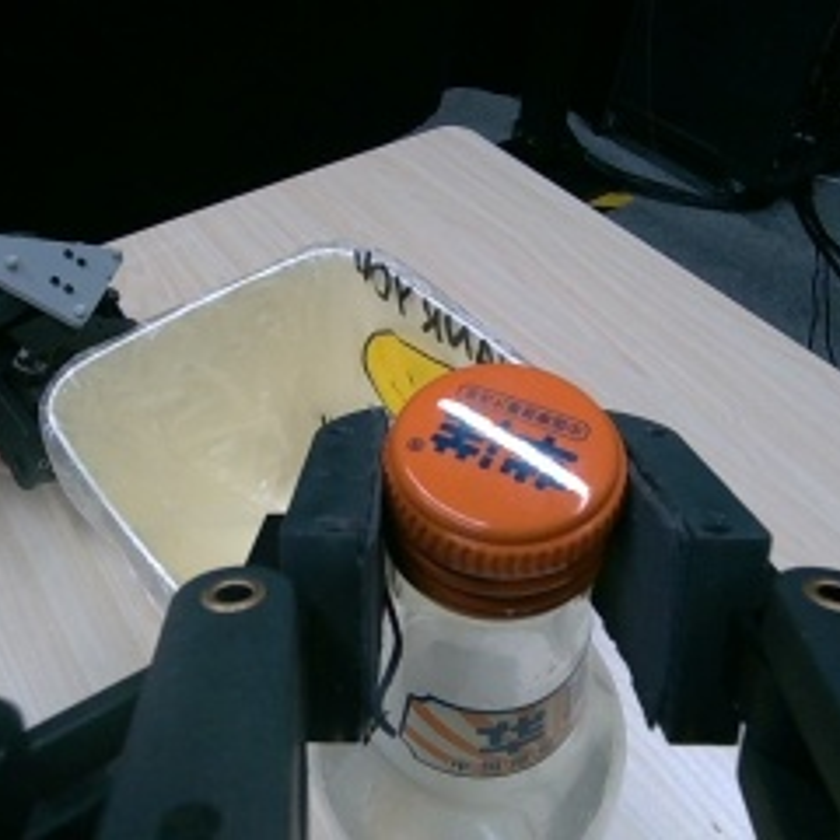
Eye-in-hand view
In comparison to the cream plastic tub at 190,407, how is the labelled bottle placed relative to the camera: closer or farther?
closer
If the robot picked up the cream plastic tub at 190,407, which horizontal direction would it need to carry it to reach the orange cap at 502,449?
right
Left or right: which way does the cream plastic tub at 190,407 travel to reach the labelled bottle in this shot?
right
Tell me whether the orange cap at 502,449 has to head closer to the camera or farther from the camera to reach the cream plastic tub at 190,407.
farther
